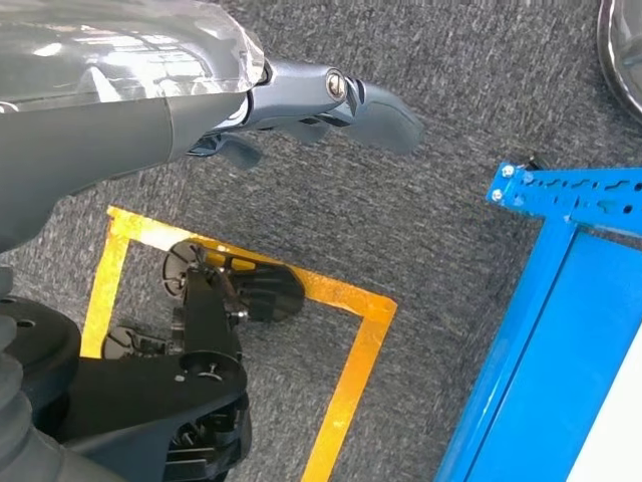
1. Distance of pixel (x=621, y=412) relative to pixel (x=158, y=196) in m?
About 0.484 m
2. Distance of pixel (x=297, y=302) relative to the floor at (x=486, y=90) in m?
About 0.317 m
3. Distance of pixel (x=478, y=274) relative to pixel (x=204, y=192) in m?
About 0.336 m
